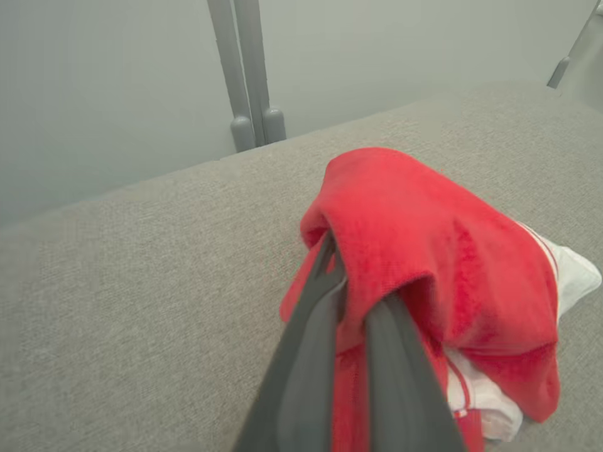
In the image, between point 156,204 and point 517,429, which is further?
point 156,204

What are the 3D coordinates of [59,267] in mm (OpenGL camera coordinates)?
(-179, -30, -244)

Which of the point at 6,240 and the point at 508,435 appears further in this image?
the point at 6,240

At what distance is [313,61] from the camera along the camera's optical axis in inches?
22.68

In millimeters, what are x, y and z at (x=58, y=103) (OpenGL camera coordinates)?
(-344, 174, -456)

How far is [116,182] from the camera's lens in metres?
0.577

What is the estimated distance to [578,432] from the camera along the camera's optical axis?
6.05 inches

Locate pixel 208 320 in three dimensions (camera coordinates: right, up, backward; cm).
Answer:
(-5.9, -6.1, -20.7)

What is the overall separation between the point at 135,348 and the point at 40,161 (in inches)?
18.01

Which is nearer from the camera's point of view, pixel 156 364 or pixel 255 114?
pixel 156 364

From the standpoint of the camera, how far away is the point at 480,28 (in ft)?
2.173

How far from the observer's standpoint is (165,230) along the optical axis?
262 millimetres

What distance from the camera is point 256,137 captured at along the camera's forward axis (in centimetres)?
64.3

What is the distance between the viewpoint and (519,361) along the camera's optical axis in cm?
13.0

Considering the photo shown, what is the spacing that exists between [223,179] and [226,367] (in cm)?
17.8

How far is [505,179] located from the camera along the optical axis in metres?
0.284

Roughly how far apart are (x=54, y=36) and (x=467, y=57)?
0.817 metres

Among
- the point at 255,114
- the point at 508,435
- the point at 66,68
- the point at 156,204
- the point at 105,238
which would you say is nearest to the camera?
the point at 508,435

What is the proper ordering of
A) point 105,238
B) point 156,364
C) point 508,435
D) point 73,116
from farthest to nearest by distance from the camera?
1. point 73,116
2. point 105,238
3. point 156,364
4. point 508,435

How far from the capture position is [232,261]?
0.773ft

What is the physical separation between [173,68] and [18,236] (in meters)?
0.335

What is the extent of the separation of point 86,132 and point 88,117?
0.025 metres

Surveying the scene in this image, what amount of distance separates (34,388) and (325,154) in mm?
282
